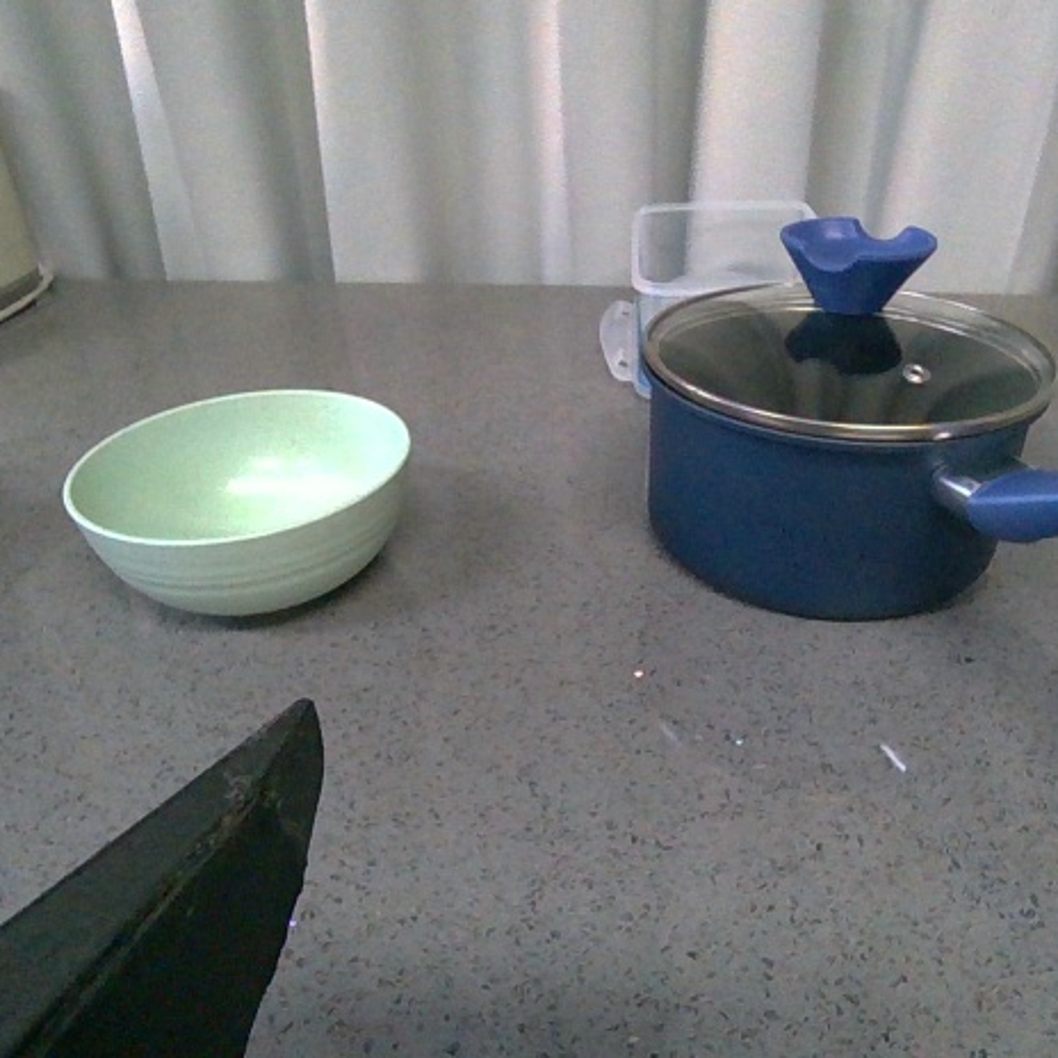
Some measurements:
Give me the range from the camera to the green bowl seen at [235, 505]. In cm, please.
42.2 cm.
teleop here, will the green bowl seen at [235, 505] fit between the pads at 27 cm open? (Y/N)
Y.
